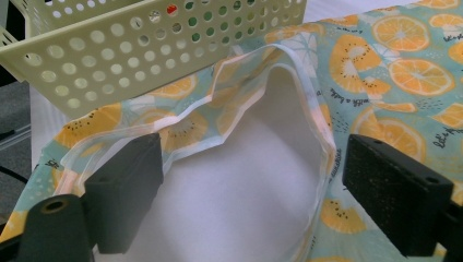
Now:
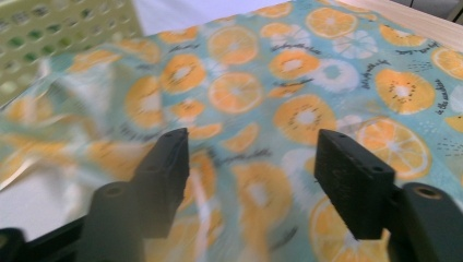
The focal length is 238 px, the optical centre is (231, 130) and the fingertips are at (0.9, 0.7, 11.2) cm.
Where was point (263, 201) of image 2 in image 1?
out of view
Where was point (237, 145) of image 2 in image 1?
[449, 121]
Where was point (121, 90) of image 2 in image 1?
[323, 57]
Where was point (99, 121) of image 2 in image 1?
[312, 83]
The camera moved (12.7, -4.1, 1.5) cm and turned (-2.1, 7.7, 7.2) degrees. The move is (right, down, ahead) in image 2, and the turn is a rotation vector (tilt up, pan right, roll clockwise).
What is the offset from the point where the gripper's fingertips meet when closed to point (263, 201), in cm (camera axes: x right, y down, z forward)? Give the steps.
Match in image 1: out of view, so can't triangulate
Estimated depth ≈ 15.0 cm
Right of the camera = (x - centre x) × depth / focal length = (263 - 231) × 15.0 / 238 = 2.0 cm
Down from the camera = (y - centre y) × depth / focal length = (201 - 130) × 15.0 / 238 = 4.5 cm
Offset = (right, down, depth) - fingertips = (2.0, 4.5, 15.0) - (0.9, 0.7, 11.2) = (1.1, 3.8, 3.8) cm
Between the fingers? no
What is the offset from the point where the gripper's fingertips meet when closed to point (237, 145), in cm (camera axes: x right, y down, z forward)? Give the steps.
Match in image 1: (449, 121)
Lens distortion: small
With the camera's turn undone = (449, 121) rotated by (2.1, -7.7, -7.2) degrees = (394, 91)
Parallax in x = 394 - 237 = 157 px
Pixels from centre = 394 - 231 = 163 px
Depth = (focal length × move right - pixels from centre × move ahead) / parallax = (238 × 12.7 - 163 × 1.5) / 157 = (3022.6 - 244.5) / 157 = 2778.1 / 157 = 17.7 cm
Right of the camera = (x - centre x) × depth / focal length = (237 - 231) × 17.7 / 238 = 0.4 cm
Down from the camera = (y - centre y) × depth / focal length = (145 - 130) × 17.7 / 238 = 1.1 cm
Offset = (right, down, depth) - fingertips = (0.4, 1.1, 17.7) - (0.9, 0.7, 11.2) = (-0.5, 0.4, 6.5) cm
Between the fingers? no
